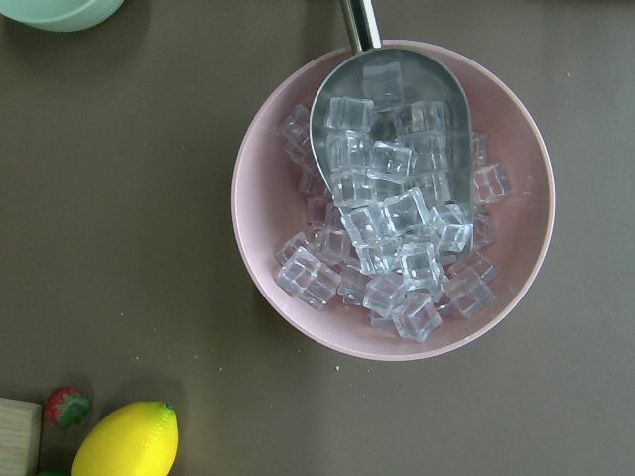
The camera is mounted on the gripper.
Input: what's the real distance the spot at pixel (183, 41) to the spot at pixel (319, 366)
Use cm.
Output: The distance is about 30.3 cm.
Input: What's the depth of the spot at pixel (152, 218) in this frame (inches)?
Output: About 15.6 in from the camera.
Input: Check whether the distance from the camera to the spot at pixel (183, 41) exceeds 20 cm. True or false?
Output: true
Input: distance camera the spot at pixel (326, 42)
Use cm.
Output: Somewhere near 38.9 cm.
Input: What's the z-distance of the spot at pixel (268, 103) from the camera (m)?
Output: Approximately 0.291 m.
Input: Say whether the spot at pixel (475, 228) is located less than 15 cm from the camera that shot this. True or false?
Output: false
